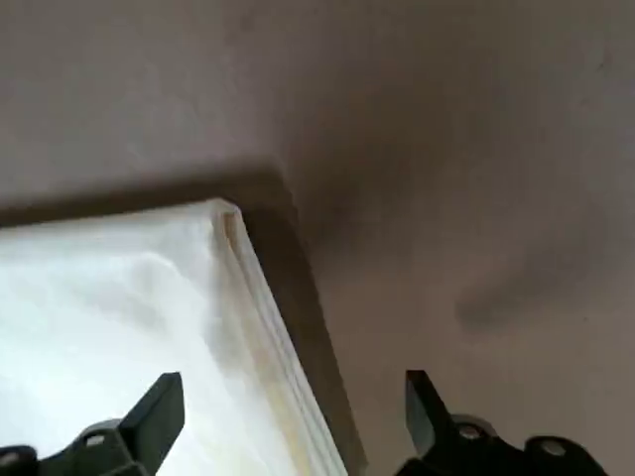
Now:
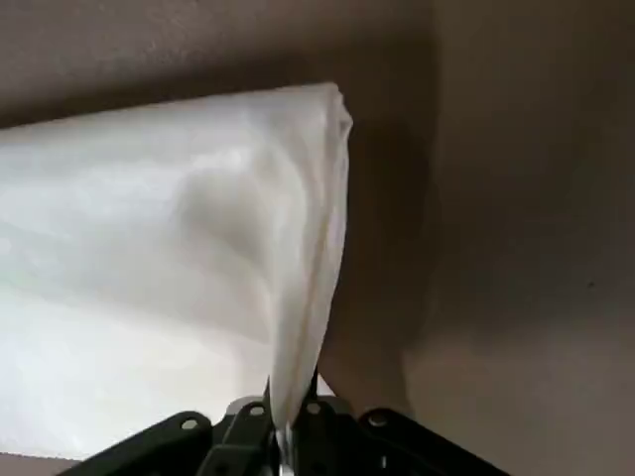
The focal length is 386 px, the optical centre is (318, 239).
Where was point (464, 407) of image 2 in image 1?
[371, 409]
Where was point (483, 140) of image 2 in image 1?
[328, 227]
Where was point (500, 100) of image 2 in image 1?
[331, 206]
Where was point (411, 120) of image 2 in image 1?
[283, 216]
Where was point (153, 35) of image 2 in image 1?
[126, 168]
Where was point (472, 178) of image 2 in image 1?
[328, 249]
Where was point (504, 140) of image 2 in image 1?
[340, 227]
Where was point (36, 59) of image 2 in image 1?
[56, 179]
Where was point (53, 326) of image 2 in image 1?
[60, 352]
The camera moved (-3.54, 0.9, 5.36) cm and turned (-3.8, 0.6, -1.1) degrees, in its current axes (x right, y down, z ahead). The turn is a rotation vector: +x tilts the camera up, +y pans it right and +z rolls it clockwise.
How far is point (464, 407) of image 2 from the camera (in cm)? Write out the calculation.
Same point in image 1: (371, 409)
Lens distortion: small
With the camera's turn undone = (371, 409) rotated by (3.8, -0.6, 1.1) degrees = (363, 380)
Disparity in x = 363 - 464 = -101 px
Pixels from centre = 363 - 318 = 45 px
Depth = (focal length × move right - pixels from centre × move ahead) / disparity = (386 × (-3.54) - 45 × 5.36) / (-101) = (-1366.44 - 241.2) / (-101) = -1607.64 / (-101) = 15.9 cm
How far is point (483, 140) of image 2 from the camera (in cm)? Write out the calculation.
Same point in image 1: (328, 227)
Lens distortion: small
With the camera's turn undone = (328, 227) rotated by (3.8, -0.6, 1.1) degrees = (324, 201)
Disparity in x = 324 - 483 = -159 px
Pixels from centre = 324 - 318 = 6 px
Depth = (focal length × move right - pixels from centre × move ahead) / disparity = (386 × (-3.54) - 6 × 5.36) / (-159) = (-1366.44 - 32.16) / (-159) = -1398.6 / (-159) = 8.8 cm
